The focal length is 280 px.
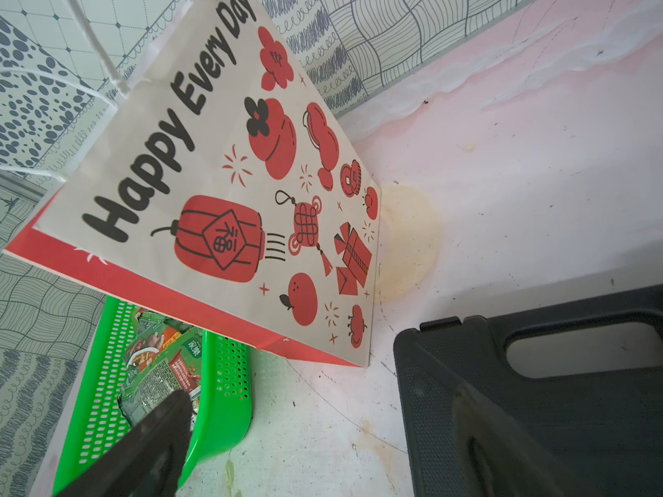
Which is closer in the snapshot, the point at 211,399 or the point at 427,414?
the point at 427,414

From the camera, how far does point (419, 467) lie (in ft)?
0.59

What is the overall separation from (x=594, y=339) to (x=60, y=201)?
0.32 m

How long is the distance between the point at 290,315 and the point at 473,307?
170 millimetres

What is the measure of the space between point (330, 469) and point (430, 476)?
0.13 m

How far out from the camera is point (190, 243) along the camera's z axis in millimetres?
139

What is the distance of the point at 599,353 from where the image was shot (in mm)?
206

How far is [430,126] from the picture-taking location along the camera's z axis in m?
0.38

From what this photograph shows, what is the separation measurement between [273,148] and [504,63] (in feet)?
1.12

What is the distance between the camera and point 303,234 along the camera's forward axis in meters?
0.22

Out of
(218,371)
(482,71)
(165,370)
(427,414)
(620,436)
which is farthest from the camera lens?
(482,71)

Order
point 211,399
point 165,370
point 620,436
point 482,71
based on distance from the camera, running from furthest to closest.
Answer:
point 482,71 > point 165,370 > point 211,399 > point 620,436

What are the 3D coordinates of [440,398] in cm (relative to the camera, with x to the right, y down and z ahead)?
(7.1, 9.1, 18.8)

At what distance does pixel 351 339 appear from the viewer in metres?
0.27

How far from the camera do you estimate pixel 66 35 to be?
0.41 metres

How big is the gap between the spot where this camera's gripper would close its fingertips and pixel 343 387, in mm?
213

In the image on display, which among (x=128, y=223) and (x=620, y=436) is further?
(x=620, y=436)

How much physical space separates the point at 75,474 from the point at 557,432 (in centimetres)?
49.0

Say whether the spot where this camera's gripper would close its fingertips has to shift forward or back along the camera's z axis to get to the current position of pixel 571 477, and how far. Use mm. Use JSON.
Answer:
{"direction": "back", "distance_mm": 34}

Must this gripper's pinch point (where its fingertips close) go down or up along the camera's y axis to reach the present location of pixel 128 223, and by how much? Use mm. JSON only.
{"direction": "up", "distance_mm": 59}

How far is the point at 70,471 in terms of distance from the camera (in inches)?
12.75

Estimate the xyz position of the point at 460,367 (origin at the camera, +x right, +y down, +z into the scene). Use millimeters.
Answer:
(85, 73, 190)

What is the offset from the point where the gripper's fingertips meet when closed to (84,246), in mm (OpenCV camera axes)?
(-93, -49, 9)

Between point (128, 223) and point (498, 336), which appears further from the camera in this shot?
point (498, 336)

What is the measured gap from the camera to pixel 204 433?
0.801 feet

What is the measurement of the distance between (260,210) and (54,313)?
80.7 centimetres

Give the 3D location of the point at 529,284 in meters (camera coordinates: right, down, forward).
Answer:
(0.168, 0.028, 0.246)
